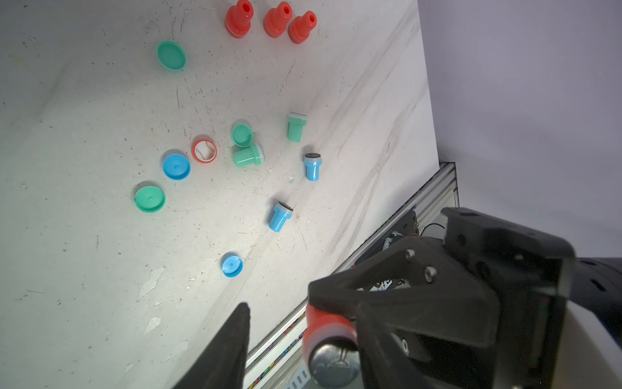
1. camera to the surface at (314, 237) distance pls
0.361 m
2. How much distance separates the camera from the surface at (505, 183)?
0.530 m
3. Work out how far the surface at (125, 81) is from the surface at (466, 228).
0.301 m
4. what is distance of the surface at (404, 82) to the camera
0.447 m
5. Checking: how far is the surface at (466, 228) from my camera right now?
0.117 m
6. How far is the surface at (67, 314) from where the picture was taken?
0.206 m
